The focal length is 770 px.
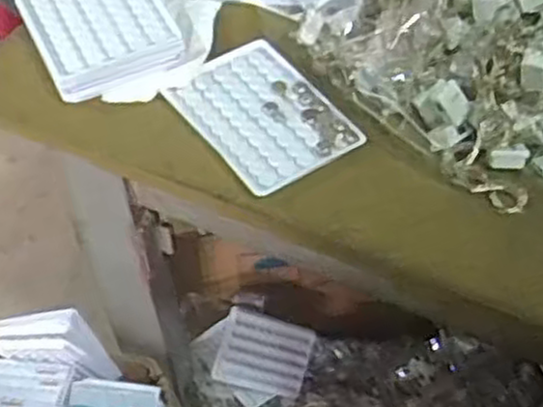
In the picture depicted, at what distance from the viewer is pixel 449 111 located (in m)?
0.53

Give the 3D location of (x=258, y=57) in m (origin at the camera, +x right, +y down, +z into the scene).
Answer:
(-0.009, -0.111, 0.598)

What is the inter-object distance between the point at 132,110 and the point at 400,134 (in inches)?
7.77

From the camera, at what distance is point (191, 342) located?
102.1 cm

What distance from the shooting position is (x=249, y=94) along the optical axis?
22.64 inches

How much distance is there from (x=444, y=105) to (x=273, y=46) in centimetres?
15.0

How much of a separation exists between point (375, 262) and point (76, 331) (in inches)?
18.56

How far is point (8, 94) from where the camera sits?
58.8cm

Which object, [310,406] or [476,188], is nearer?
[476,188]

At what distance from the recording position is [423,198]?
52.8 centimetres

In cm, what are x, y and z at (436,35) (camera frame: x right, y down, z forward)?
(11.7, -11.8, 54.2)

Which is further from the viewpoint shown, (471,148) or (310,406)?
(310,406)

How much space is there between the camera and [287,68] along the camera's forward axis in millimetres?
591

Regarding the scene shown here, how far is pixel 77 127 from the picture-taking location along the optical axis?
0.58m

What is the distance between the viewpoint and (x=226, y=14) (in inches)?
24.61

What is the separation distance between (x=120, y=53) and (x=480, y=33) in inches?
10.05

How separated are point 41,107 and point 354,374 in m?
0.60

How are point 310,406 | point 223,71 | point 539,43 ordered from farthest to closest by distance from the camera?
point 310,406
point 223,71
point 539,43

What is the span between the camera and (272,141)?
54.7 centimetres

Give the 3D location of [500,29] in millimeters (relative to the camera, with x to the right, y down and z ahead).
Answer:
(156, -118, 521)

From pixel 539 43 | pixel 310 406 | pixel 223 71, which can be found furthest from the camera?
pixel 310 406

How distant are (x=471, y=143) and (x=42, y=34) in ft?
1.06

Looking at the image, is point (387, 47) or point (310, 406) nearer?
point (387, 47)
